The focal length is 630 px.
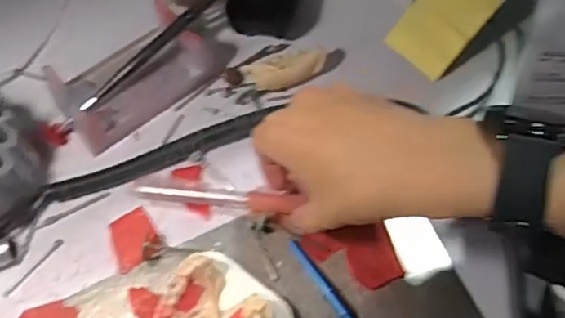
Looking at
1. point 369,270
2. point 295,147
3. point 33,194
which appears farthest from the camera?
point 33,194

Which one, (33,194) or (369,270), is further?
(33,194)

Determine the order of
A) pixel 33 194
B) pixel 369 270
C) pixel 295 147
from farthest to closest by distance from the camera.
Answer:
pixel 33 194
pixel 369 270
pixel 295 147

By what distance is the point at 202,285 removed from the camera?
1.218 feet

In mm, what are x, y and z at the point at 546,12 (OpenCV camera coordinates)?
(129, -72, 293)

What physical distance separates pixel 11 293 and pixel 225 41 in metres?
0.22

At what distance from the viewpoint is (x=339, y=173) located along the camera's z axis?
0.31m

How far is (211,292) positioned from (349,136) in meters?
0.13

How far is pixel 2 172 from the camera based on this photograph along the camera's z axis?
0.40 m

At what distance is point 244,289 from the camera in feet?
1.25

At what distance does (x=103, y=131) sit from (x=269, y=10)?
0.477ft

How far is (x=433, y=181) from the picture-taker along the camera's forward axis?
282 millimetres

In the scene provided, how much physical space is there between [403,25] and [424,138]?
0.18 meters

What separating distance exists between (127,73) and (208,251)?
0.14m

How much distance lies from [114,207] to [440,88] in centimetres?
23.7

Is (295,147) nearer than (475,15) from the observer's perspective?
Yes

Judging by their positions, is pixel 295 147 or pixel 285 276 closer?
pixel 295 147

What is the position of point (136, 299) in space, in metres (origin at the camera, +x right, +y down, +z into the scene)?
(-0.086, 0.084, 0.390)

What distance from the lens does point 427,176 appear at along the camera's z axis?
284 millimetres

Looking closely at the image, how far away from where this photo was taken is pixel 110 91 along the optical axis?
17.56 inches

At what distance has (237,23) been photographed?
0.46 metres

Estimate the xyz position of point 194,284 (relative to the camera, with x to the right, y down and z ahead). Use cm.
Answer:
(-5.0, 7.1, 36.9)

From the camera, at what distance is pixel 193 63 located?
45.7cm
